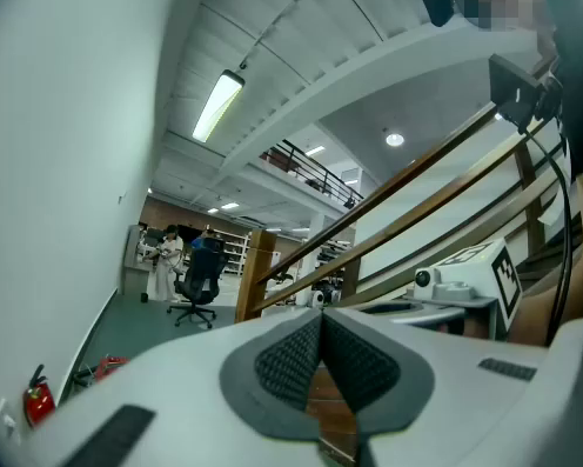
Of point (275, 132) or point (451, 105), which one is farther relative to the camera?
point (451, 105)

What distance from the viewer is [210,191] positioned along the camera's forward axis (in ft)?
15.981

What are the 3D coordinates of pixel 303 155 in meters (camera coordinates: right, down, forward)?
(0.274, -1.923, 4.148)

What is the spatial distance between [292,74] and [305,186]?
2796 millimetres

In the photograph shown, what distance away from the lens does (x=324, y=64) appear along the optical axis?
1.068 metres

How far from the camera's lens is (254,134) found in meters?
2.085

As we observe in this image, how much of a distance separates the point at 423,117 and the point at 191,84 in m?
4.352

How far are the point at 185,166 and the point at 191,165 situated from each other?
222 mm

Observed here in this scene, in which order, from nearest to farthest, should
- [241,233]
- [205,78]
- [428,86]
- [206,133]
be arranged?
1. [205,78]
2. [206,133]
3. [428,86]
4. [241,233]

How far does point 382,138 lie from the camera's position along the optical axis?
3924 mm

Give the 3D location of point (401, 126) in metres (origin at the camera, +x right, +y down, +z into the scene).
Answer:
(2.575, -2.578, 3.315)

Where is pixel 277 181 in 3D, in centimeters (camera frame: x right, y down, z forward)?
(-29.7, -108.0, 363.7)

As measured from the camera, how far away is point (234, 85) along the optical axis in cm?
109.4

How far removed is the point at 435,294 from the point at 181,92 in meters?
2.660

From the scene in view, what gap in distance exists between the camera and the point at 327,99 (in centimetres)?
123.3

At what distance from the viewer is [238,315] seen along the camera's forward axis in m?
1.335

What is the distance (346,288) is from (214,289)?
1731 mm

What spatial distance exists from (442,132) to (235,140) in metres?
4.548

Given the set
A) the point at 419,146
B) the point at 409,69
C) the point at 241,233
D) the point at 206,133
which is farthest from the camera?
the point at 241,233

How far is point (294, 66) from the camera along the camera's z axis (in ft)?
3.776

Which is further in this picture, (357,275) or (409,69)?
(357,275)

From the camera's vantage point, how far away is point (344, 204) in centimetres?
518.7

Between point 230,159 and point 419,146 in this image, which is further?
point 419,146
